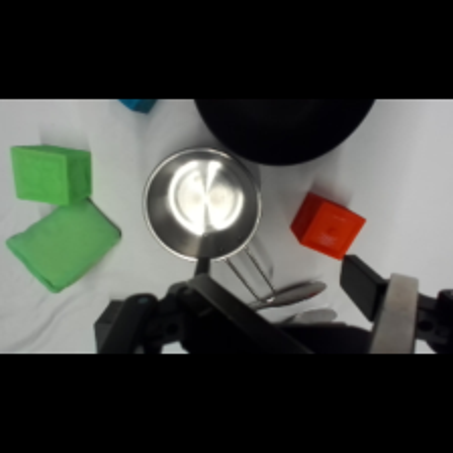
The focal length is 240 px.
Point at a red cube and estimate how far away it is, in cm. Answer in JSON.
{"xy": [326, 227], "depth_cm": 27.2}
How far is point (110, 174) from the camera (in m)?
0.31
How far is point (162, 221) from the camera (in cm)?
29.9
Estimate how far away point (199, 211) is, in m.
0.32
